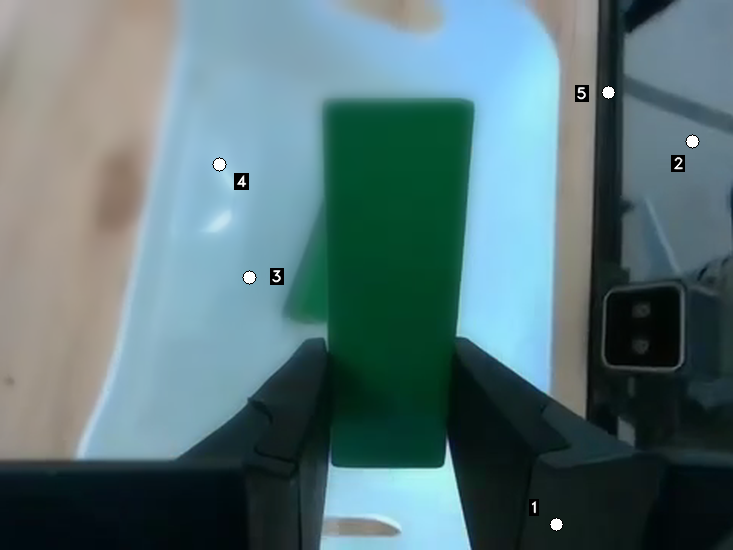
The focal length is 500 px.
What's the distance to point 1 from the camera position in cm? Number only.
6.4
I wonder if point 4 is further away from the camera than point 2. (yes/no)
no
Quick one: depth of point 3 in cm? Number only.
21.5
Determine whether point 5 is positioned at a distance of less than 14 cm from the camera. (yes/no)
no
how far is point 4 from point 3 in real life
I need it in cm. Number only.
5.3
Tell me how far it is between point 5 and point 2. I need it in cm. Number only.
160.4
